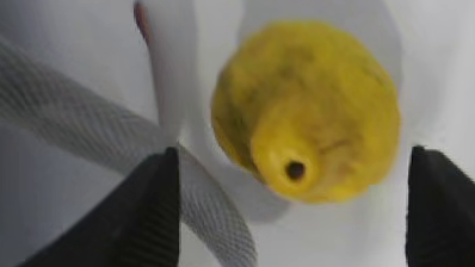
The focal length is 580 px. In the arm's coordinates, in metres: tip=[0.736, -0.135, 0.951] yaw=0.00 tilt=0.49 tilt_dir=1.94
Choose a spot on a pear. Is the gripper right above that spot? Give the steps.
Pear: at (307, 112)
Where the gripper would land: (322, 156)
Error right in the picture ≈ -0.005 m
Error up in the picture ≈ 0.013 m
Picture right, in the arm's axes = (cos(yaw), sin(yaw)) = (cos(0.00), sin(0.00)) = (1.000, 0.000)
Picture up, in the arm's axes = (-sin(yaw), cos(yaw)) = (0.000, 1.000)
Move = error right × picture right + error up × picture up = -0.005 × (1.000, 0.000) + 0.013 × (0.000, 1.000) = (-0.005, 0.013) m
New position = tip + move = (0.736, -0.135) + (-0.005, 0.013) = (0.731, -0.122) m
Length of the move = √((-0.005)² + 0.013²) = 0.014 m
Lined up (within 0.02 m)? 0.014 < 0.02, so yes
